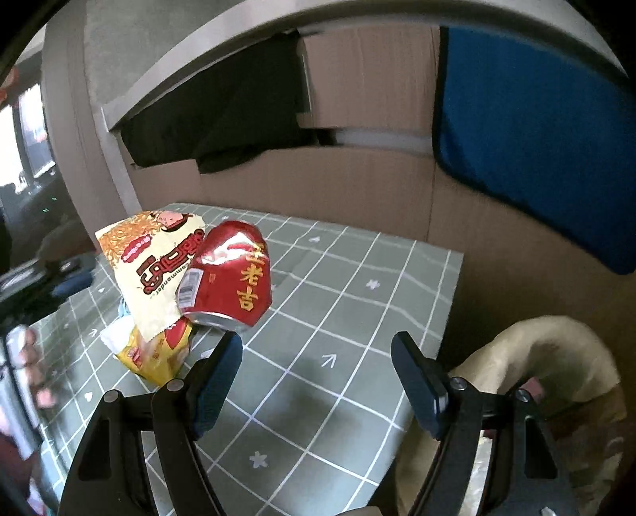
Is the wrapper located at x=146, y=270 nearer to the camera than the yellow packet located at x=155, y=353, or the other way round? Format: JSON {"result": "yellow packet"}
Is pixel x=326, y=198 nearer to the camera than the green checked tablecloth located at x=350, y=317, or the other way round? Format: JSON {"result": "green checked tablecloth located at x=350, y=317"}
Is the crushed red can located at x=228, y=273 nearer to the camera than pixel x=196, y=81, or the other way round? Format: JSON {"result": "crushed red can located at x=228, y=273"}
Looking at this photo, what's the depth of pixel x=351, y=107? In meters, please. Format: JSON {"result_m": 0.233}
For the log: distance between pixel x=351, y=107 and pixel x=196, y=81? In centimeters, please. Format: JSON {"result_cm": 27.3}
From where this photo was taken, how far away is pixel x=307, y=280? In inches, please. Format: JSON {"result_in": 10.5}
